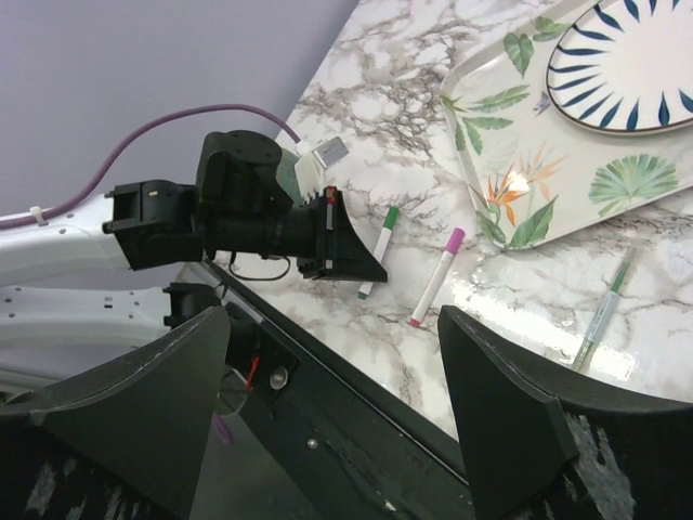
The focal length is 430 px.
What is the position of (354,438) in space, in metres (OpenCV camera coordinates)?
(0.006, 0.194, 0.467)

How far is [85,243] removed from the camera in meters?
0.383

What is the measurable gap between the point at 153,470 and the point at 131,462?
1.0 centimetres

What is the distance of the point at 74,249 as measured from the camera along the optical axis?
0.385 m

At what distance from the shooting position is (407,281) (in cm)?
51.0

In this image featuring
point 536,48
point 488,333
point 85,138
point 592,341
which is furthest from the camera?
point 85,138

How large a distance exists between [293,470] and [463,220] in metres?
0.355

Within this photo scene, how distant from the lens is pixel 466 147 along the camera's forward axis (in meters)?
0.530

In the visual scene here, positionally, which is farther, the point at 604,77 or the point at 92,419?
the point at 604,77

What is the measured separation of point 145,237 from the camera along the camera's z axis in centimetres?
38.8

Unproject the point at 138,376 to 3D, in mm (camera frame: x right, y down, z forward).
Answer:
(-43, 23, 87)

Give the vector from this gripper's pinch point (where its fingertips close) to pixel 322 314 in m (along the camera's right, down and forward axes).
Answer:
(-0.030, 0.050, 0.420)

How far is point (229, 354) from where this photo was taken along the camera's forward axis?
0.568 metres

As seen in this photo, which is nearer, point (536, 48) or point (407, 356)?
point (407, 356)

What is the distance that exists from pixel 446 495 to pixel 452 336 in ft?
1.079

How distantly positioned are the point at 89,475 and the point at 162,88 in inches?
29.42

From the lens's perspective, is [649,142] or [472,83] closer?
[649,142]

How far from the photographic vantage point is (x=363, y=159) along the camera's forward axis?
0.645 m

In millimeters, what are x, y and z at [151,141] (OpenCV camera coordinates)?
(-332, -203, 707)

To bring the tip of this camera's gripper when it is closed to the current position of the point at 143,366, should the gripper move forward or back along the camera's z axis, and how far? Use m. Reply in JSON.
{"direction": "back", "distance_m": 0.058}

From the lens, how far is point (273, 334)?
0.608 metres

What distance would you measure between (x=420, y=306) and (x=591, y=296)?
17.0 cm

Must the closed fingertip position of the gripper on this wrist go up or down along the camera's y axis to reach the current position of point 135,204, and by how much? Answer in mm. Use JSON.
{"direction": "up", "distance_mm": 73}

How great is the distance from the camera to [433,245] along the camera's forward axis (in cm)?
50.9

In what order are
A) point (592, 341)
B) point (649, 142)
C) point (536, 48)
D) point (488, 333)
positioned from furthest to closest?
point (536, 48), point (649, 142), point (592, 341), point (488, 333)

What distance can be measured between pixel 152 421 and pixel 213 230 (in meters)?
0.340

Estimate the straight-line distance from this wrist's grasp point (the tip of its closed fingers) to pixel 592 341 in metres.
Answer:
0.315
